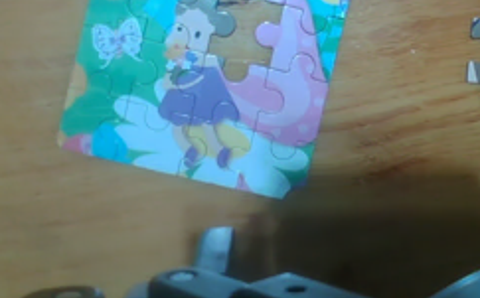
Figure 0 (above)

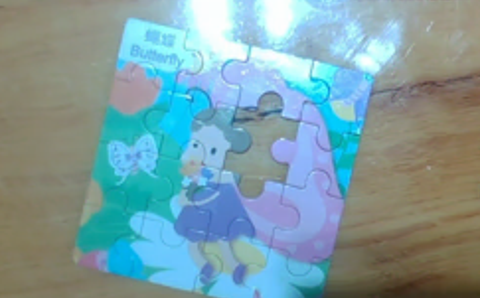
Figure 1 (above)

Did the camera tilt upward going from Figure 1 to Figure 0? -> no
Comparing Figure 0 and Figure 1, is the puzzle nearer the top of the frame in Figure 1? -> no
